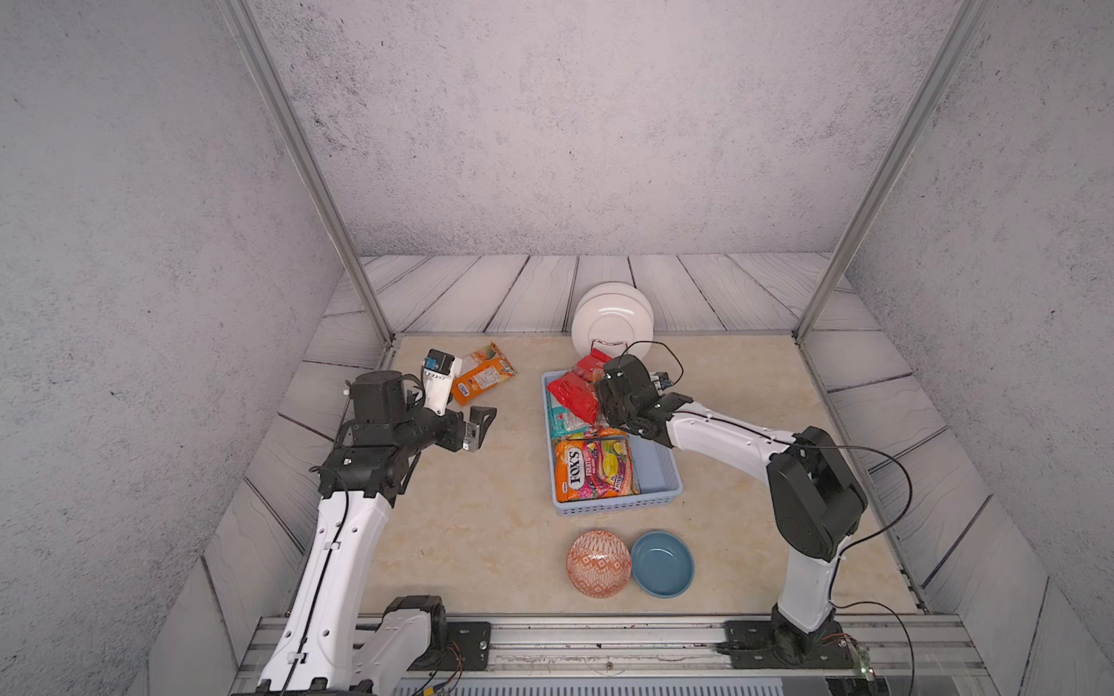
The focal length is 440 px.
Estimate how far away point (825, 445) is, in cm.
51.5
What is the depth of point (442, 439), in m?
0.66
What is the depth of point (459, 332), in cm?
127.0
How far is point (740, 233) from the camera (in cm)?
103.1
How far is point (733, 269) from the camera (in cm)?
111.2
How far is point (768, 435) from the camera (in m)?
0.55
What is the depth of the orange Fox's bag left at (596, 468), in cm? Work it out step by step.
Endpoints: (593, 438), (598, 497)
True span ≈ 12.3 cm
Span in pixels = √((598 - 593)² + (497 - 438)²) = 59 px
Distance = focal length · true span / span in pixels = 440 · 12.3 / 59 = 91.7 cm
